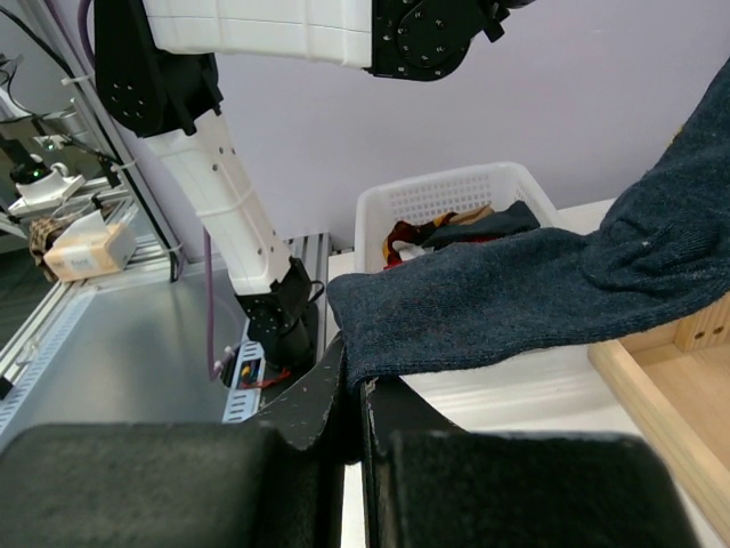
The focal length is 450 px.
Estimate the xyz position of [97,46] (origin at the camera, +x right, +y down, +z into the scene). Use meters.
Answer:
(-0.208, -0.180, 0.344)

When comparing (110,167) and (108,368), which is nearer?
(108,368)

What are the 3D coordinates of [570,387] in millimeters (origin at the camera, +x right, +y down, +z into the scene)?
(231, 123, 497)

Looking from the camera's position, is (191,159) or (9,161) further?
(9,161)

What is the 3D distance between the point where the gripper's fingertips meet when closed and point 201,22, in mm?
296

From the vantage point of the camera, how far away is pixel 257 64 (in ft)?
2.249

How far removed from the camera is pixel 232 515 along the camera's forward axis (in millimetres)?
30

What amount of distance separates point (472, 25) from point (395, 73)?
0.191 ft

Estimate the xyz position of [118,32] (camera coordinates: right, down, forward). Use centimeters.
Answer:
(-18.5, -18.4, 33.1)

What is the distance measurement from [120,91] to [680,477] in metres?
0.585

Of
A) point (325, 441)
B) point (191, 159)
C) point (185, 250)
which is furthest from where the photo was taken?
point (185, 250)

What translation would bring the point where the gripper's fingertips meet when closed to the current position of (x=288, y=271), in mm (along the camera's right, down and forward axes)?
(-86, -28, 374)

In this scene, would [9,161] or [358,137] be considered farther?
[9,161]

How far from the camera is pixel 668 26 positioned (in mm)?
667

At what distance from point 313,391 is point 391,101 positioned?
0.703 metres

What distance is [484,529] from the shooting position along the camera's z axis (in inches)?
1.17

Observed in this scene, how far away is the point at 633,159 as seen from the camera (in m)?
0.793

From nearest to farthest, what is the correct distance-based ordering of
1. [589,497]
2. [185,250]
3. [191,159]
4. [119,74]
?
[589,497] → [119,74] → [191,159] → [185,250]

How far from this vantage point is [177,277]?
848 mm

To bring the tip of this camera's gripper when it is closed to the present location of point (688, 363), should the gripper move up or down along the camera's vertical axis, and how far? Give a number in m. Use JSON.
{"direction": "down", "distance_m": 0.074}

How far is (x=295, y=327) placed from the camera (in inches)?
22.36

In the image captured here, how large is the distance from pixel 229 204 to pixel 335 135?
1.197 feet

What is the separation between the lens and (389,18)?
28.2cm

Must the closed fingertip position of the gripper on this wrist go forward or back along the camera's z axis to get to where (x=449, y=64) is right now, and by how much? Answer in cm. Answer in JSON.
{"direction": "forward", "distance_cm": 14.1}

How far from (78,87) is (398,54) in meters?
0.606

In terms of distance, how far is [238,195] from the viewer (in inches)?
17.67

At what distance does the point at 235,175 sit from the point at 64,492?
17.46 inches
